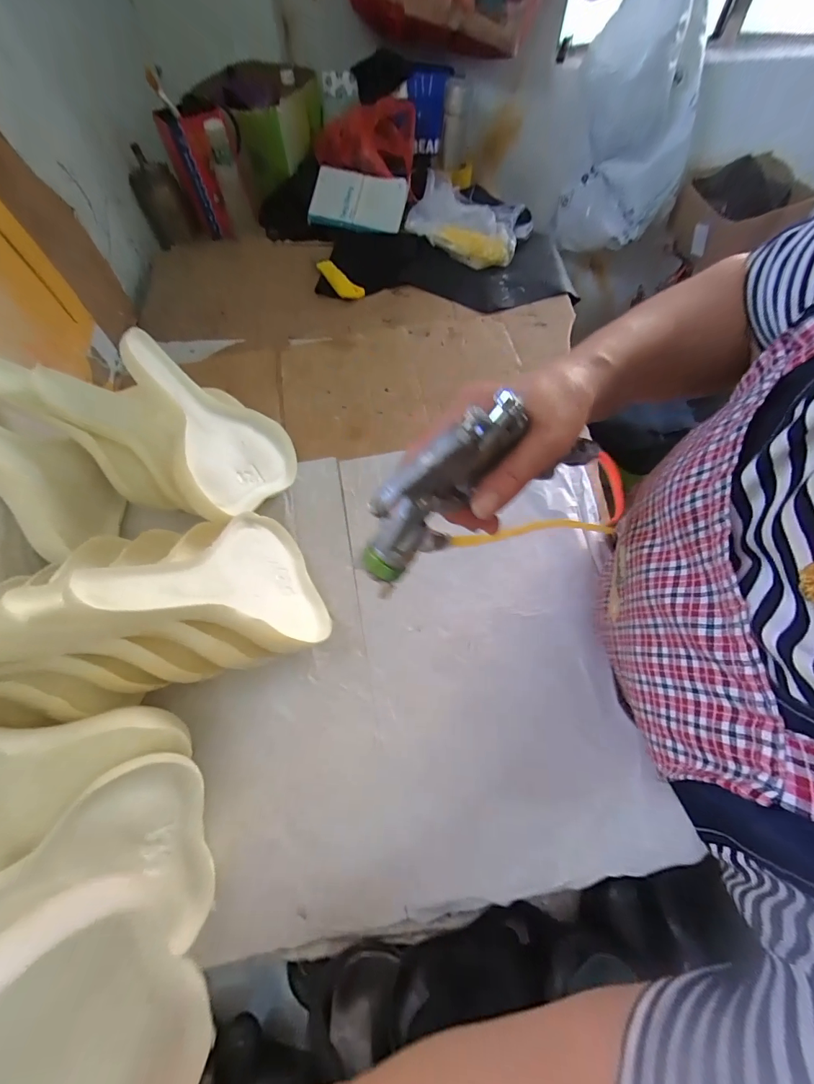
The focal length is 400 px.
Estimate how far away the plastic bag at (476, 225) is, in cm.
86.8
